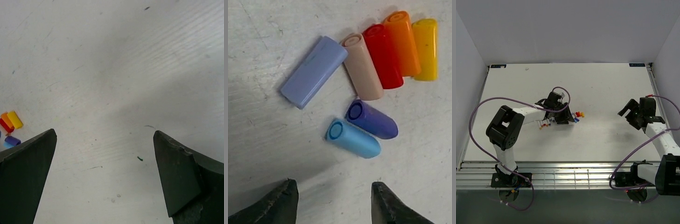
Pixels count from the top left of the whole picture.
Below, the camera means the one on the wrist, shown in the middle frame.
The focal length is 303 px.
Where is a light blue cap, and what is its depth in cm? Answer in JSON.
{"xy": [353, 138], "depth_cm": 15.0}
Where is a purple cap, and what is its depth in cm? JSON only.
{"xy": [371, 118], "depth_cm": 15.0}
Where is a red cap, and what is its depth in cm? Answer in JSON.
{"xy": [383, 56], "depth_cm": 13.8}
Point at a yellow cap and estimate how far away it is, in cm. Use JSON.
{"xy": [426, 48], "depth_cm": 15.3}
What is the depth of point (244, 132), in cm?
12.4
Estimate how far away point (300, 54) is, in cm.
12.4
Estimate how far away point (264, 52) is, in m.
0.12
